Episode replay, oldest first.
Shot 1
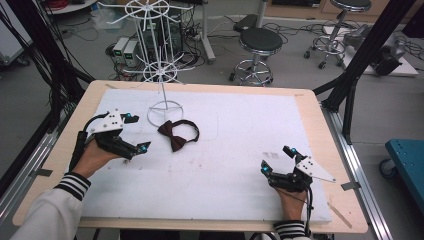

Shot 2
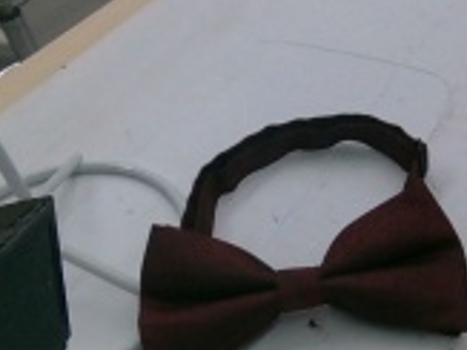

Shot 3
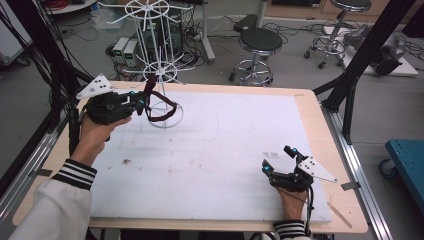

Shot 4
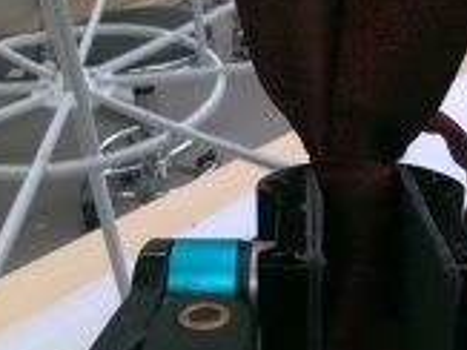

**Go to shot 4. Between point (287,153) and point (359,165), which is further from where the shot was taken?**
Point (287,153) is farther.

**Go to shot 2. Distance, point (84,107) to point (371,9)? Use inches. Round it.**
Roughly 7 inches.

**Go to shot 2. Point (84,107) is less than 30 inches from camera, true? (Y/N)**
Y.

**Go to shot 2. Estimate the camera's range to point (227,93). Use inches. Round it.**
About 14 inches.

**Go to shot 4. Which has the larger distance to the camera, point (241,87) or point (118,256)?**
Looks like point (241,87).

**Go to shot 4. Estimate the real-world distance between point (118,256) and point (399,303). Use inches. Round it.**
My estimate is 7 inches.

